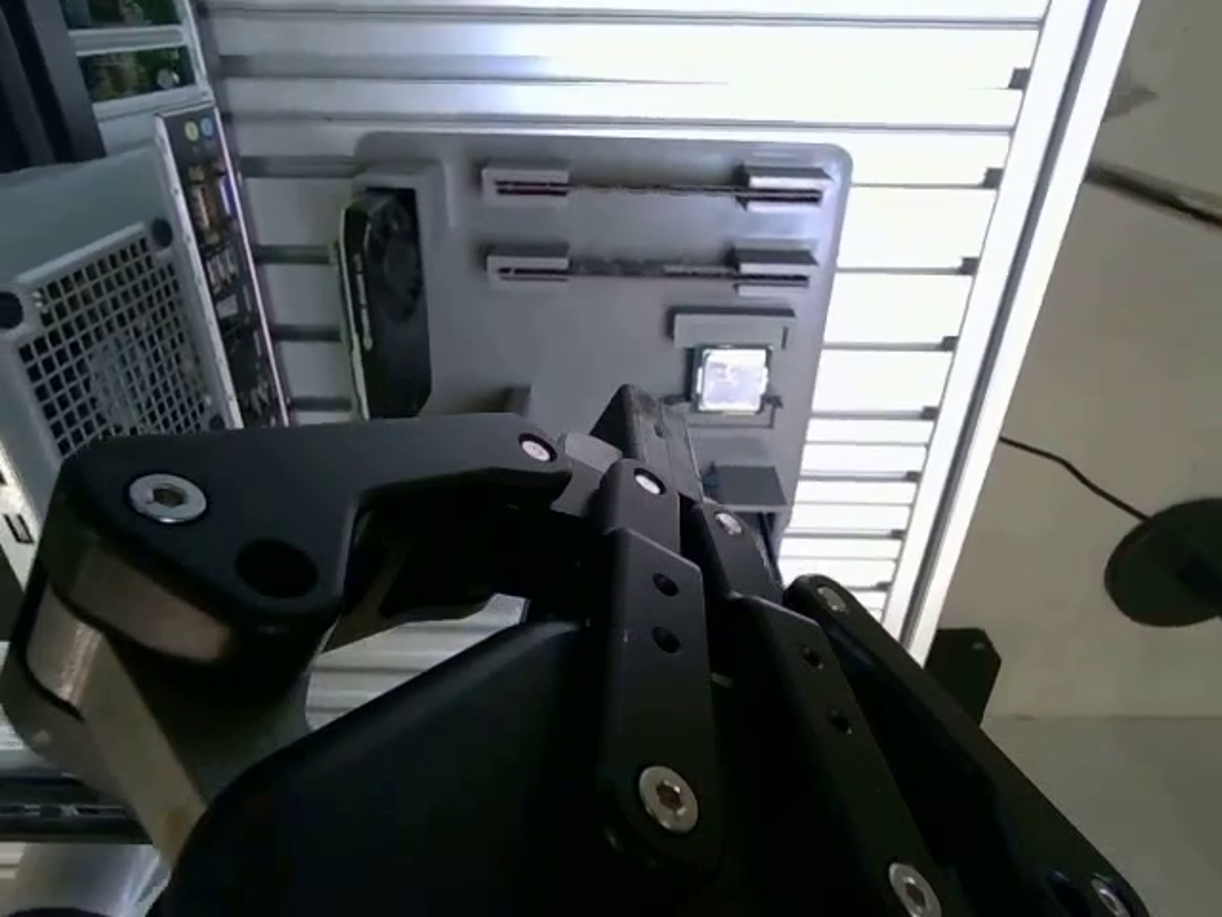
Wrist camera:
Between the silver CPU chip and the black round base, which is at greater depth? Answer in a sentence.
Out of the silver CPU chip and the black round base, the one further from the camera is the black round base.
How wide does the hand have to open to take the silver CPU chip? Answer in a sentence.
Width-wise, the silver CPU chip comes in at 1.4 in.
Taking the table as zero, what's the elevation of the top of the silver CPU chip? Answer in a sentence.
The top of the silver CPU chip is 0.7 in above the table.
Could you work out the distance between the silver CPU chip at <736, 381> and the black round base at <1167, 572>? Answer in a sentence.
The distance of the silver CPU chip at <736, 381> from the black round base at <1167, 572> is about 61.0 in.
